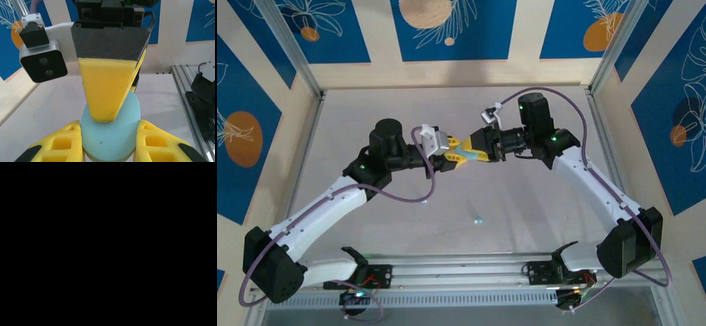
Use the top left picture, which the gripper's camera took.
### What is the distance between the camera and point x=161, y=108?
48.2 centimeters.

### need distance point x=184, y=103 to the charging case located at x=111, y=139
50.7 centimeters.

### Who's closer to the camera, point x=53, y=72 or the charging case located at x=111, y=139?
The charging case located at x=111, y=139.

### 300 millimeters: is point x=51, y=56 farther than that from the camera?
No.

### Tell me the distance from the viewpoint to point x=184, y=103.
49.2 centimeters.

